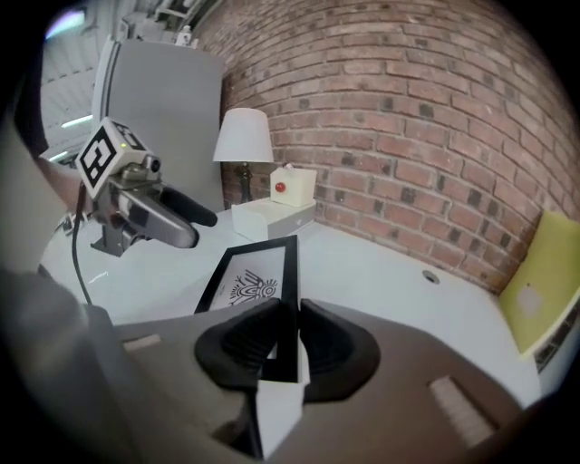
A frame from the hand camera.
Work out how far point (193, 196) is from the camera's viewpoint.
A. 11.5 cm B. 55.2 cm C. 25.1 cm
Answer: B.
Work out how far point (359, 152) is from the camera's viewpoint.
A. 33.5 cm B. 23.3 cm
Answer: A.
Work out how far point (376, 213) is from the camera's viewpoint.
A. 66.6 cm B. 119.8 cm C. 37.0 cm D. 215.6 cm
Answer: C.
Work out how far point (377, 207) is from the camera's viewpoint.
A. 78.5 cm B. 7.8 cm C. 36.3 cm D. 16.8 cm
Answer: C.
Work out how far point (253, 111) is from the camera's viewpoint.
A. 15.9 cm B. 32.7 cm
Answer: B.
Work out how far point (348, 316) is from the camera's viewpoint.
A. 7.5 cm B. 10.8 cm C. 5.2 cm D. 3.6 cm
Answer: A.
